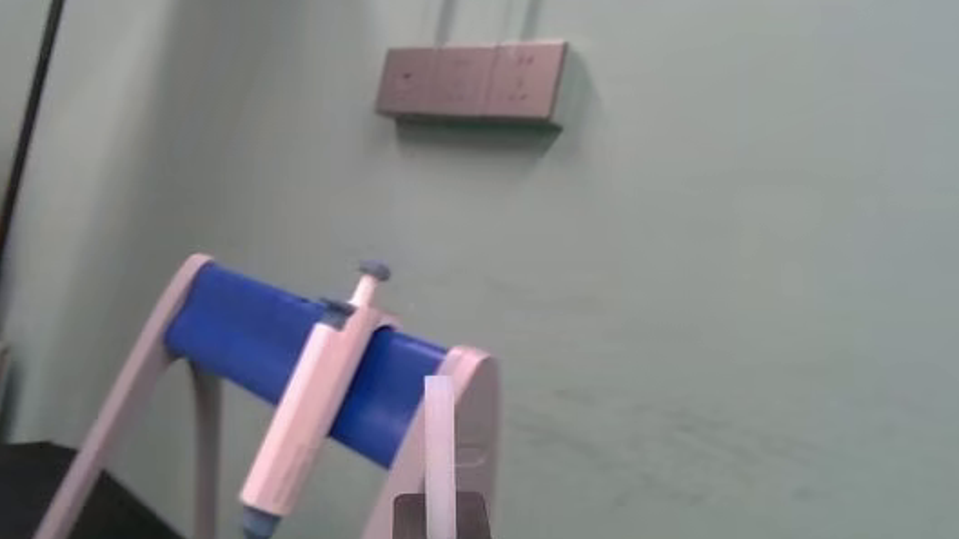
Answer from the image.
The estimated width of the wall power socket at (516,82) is 8.9 cm.
